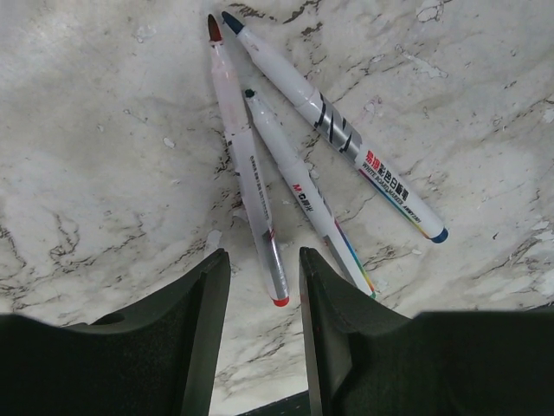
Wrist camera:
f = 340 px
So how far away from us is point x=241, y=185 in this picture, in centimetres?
about 13.1 cm

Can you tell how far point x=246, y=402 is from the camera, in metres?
about 0.263 m

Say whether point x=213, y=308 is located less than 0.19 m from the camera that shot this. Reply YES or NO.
YES

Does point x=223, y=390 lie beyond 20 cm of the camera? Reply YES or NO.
YES

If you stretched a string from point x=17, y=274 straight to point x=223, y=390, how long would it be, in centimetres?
about 15.8 cm

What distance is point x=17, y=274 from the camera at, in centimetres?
about 15.6 cm

